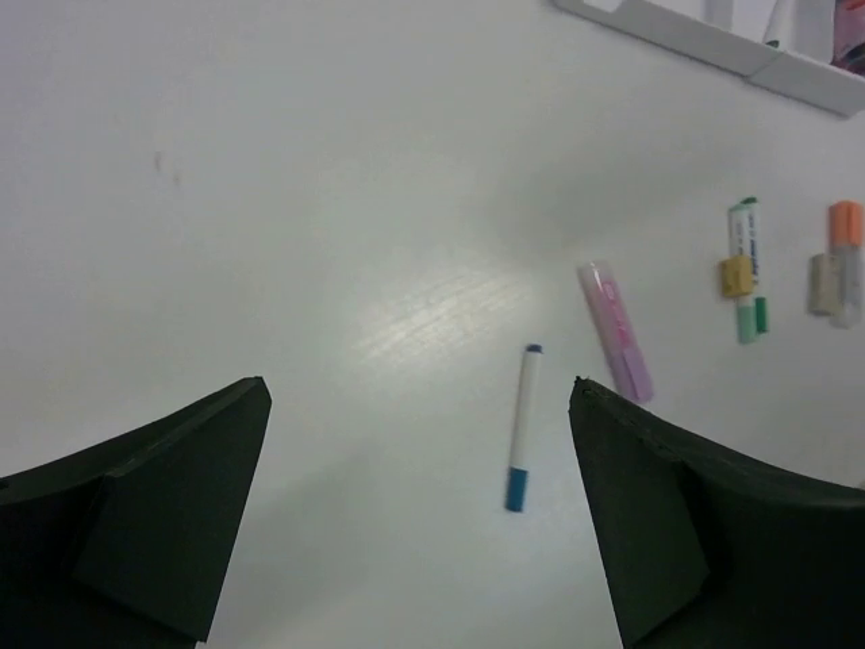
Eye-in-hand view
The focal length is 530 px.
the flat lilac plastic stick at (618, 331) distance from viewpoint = 412 mm
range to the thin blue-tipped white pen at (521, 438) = 390 mm
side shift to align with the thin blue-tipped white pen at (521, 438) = 69 mm to the right
